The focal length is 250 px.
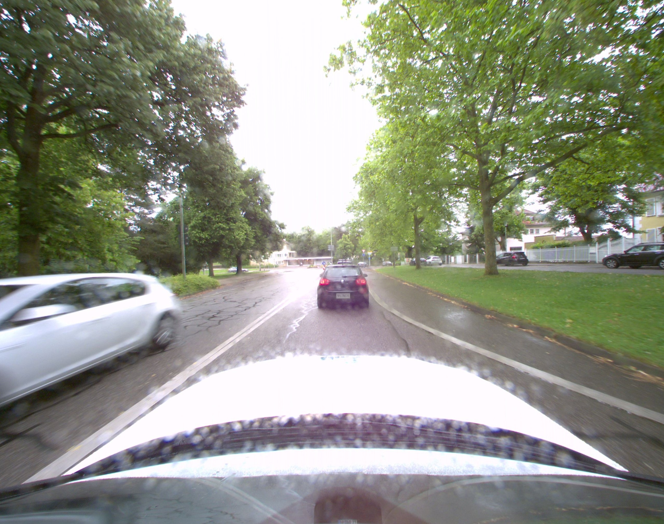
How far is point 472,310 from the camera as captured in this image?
7.86 meters

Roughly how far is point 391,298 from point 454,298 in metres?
2.40

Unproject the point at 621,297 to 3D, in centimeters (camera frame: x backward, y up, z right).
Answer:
(-665, -96, 783)

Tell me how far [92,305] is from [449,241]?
5577cm

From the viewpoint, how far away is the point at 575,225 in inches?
992

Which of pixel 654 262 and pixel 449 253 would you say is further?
pixel 449 253

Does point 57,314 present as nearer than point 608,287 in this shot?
Yes

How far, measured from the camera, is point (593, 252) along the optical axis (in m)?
22.7

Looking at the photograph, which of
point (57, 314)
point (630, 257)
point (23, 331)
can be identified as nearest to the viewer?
point (23, 331)

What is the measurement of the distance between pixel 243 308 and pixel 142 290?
448cm

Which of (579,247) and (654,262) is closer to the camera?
(654,262)

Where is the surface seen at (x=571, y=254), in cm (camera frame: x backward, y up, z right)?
(-2475, 76, 2402)

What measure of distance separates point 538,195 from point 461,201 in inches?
531

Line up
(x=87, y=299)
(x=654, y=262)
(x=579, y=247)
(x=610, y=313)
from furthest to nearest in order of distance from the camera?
(x=579, y=247)
(x=654, y=262)
(x=610, y=313)
(x=87, y=299)

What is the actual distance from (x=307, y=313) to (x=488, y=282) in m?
9.32

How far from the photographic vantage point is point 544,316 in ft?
18.8

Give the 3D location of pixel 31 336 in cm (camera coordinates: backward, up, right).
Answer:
(-277, -79, -324)

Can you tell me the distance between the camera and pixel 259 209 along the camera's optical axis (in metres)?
34.2

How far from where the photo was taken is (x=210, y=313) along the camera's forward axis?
324 inches

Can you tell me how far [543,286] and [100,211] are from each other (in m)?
23.1

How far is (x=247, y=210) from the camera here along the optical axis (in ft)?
109

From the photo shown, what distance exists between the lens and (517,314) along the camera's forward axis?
20.2ft

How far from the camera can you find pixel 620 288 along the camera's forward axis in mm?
7734
